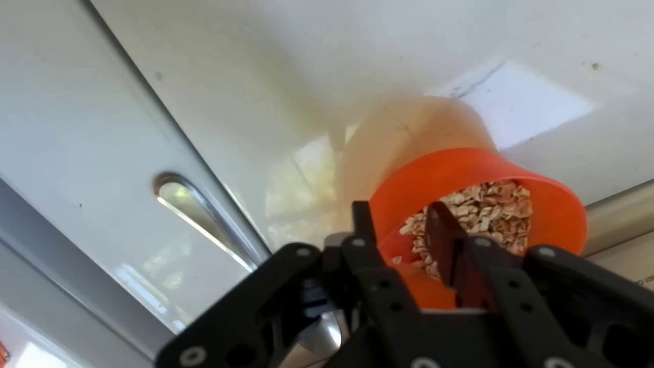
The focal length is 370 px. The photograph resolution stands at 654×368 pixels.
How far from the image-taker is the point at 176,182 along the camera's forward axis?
0.656 ft

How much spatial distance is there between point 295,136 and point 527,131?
0.13 m

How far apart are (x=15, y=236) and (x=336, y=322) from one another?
0.20 meters

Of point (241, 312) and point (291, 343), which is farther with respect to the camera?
point (291, 343)

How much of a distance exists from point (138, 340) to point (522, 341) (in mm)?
280

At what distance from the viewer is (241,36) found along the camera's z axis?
0.17 m

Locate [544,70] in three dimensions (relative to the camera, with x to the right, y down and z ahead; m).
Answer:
(0.111, -0.059, 0.193)

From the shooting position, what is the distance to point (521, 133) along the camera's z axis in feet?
0.70

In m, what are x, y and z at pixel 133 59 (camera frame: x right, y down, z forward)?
(-0.087, -0.056, 0.166)

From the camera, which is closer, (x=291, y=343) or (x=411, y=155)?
(x=291, y=343)

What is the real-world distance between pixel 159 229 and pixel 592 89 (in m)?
0.25

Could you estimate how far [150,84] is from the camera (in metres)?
0.17

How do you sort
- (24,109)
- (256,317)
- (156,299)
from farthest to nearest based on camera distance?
(156,299) > (24,109) > (256,317)

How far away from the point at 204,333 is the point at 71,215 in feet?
0.53

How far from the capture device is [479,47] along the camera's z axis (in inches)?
7.18

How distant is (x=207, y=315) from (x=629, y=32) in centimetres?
23.2

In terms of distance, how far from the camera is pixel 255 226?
0.22m

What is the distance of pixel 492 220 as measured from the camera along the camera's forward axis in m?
0.21

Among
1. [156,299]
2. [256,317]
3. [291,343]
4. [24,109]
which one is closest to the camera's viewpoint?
[256,317]

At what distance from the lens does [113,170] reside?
0.629 feet

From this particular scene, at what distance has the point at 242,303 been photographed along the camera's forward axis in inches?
3.75

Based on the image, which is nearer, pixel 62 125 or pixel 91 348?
pixel 62 125

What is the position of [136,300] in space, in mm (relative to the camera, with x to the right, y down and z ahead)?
(-130, 78, 252)
